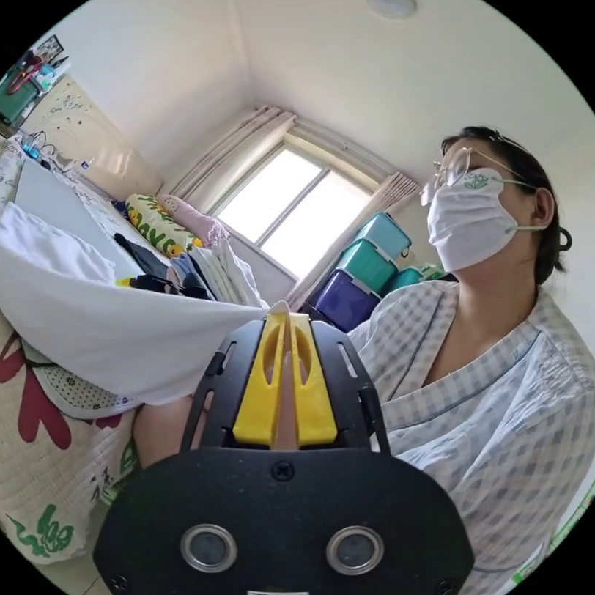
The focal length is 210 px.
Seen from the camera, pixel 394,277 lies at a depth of 177 cm.
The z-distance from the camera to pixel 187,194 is 240 cm.
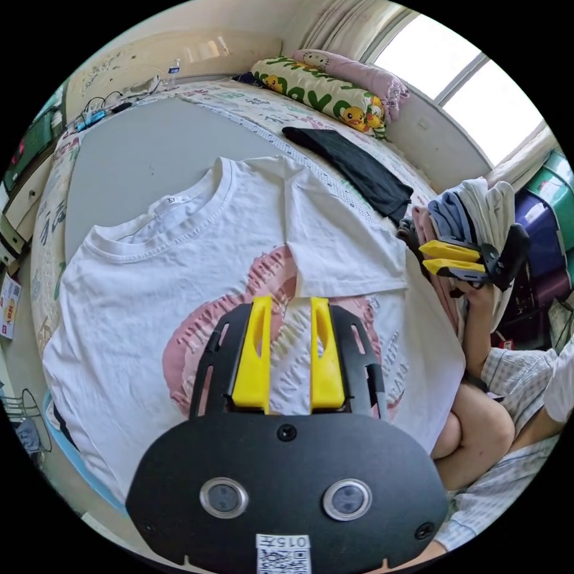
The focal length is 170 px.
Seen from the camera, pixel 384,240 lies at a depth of 34 cm.
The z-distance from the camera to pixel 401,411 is 21 cm.
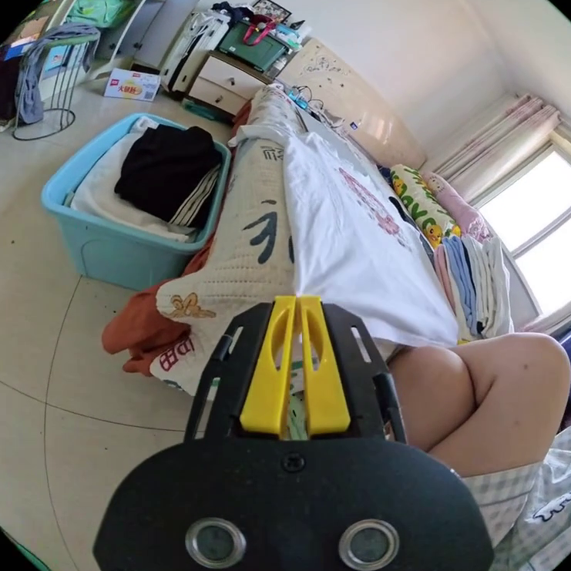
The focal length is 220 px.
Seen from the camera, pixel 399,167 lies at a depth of 207 cm.
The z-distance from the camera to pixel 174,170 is 52 cm.
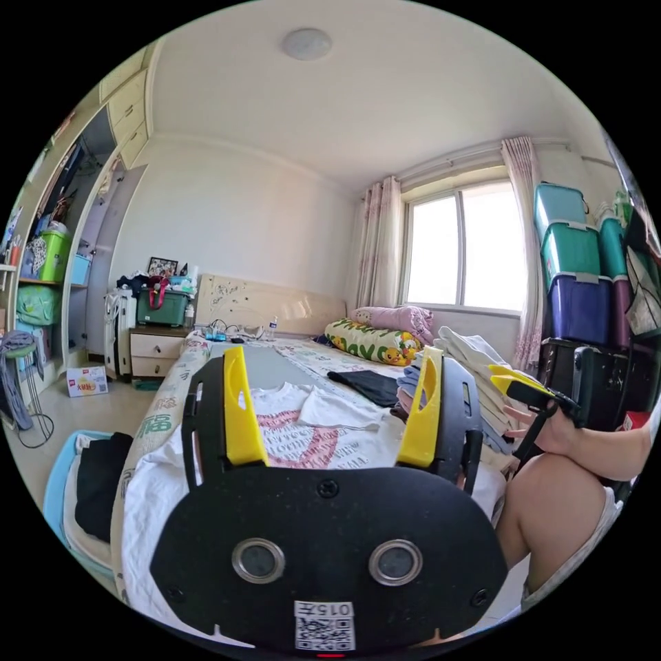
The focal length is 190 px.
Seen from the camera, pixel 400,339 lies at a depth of 172 cm.
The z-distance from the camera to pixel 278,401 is 65 cm.
